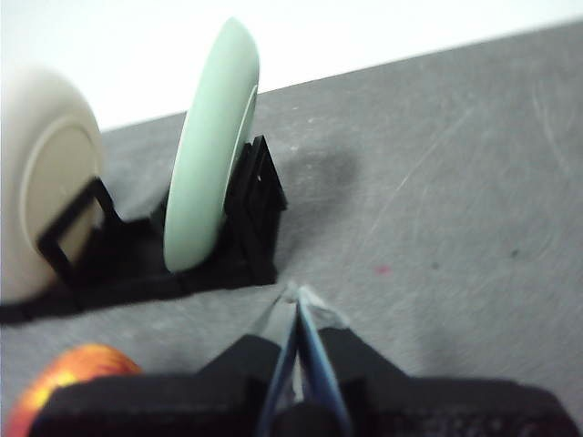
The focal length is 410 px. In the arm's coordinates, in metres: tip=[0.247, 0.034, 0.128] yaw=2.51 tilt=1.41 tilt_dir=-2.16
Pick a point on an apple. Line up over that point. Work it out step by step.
Apple: pixel (86, 362)
Going straight down, the gripper lands: below the picture
Gap right in the picture ~ -0.131 m
Gap up in the picture ~ 0.048 m
Picture right, in the arm's axes = (cos(yaw), sin(yaw)) = (cos(2.51), sin(2.51)) = (-0.807, 0.590)
Picture up, in the arm's axes = (-sin(yaw), cos(yaw)) = (-0.590, -0.807)
Move = gap right * picture right + gap up * picture up = -0.131 * (-0.807, 0.590) + 0.048 * (-0.590, -0.807) = (0.077, -0.116) m
Goal = tip + move = (0.247, 0.034) + (0.077, -0.116) = (0.324, -0.082) m
Length of the move = sqrt(0.077**2 + (-0.116)**2) = 0.139 m
Lined up to begin with (within 0.02 m)? 0.139 >= 0.02, so no
